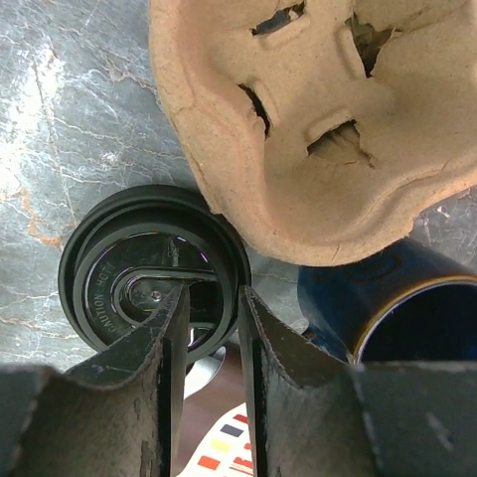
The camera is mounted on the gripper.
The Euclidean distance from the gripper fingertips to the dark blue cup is 9.2 cm.
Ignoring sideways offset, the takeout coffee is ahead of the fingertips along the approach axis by 1.6 cm.
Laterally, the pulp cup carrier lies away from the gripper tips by 5.4 cm right.
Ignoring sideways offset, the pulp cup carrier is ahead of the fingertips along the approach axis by 5.3 cm.
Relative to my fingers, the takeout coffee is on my left.
